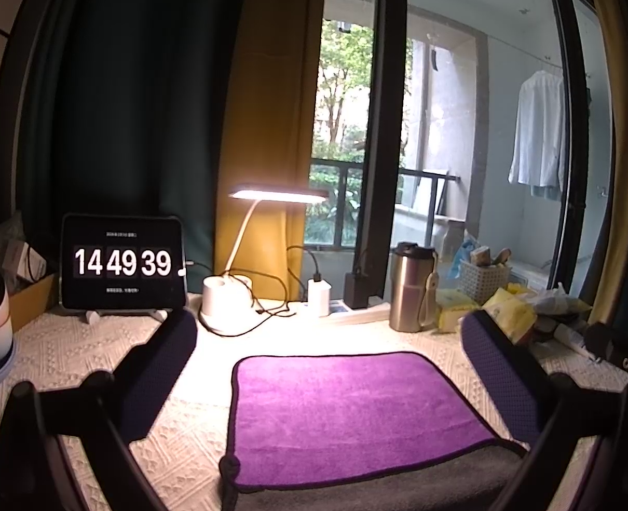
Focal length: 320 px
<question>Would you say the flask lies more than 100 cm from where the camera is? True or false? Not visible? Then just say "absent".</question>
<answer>False</answer>
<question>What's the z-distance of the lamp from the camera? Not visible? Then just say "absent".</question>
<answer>It's roughly 54.7 cm from the lens.</answer>
